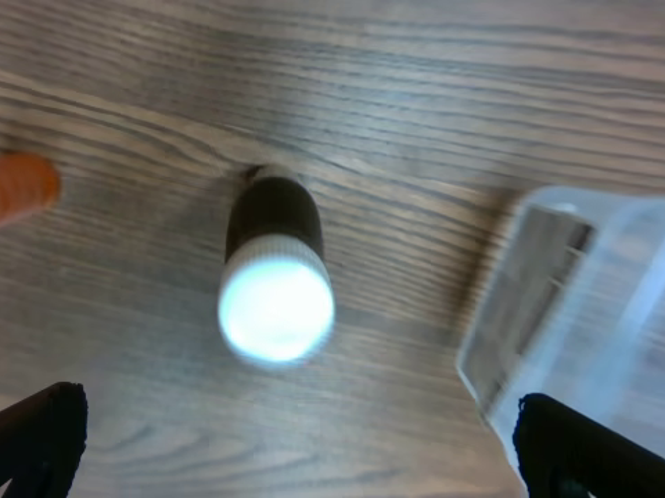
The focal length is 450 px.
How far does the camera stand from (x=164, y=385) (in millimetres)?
232

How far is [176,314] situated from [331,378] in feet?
0.291

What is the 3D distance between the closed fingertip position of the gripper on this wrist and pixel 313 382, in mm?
152

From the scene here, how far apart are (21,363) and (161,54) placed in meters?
0.169

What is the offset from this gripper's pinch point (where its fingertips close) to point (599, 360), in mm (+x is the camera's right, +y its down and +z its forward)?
(90, 1, 50)

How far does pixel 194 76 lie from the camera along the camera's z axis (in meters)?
0.195

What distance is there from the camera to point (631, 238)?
15.1 centimetres

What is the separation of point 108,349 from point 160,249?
2.39 inches

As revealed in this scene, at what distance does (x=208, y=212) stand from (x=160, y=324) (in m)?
0.064

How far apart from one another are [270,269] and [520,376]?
12.3 cm

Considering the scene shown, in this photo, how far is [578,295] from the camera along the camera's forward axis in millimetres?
165

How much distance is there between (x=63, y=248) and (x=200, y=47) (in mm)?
114

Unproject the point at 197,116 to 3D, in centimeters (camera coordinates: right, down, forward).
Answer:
(-6.2, -6.0, 20.0)

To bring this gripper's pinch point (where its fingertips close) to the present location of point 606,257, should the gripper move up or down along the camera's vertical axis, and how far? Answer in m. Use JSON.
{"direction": "up", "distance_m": 0.031}

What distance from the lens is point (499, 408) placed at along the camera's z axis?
189 millimetres

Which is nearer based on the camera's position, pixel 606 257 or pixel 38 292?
pixel 606 257

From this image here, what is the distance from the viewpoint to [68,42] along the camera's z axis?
0.185 m

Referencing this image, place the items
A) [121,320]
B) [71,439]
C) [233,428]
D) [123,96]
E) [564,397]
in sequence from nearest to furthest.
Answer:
[71,439]
[564,397]
[123,96]
[121,320]
[233,428]

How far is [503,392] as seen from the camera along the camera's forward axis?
0.623ft

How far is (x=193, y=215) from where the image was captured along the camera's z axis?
0.211 meters

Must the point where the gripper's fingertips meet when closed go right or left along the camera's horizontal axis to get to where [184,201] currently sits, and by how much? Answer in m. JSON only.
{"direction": "left", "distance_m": 0.062}

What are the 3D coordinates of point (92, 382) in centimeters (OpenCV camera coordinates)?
(-12.6, 7.0, 22.6)

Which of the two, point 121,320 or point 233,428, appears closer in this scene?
point 121,320

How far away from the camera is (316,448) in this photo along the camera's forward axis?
254mm

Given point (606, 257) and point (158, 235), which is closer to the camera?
point (606, 257)

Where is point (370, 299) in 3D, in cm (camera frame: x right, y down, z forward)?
(1.9, 2.6, 23.4)

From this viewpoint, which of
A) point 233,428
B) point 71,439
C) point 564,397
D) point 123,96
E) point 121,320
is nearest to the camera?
point 71,439
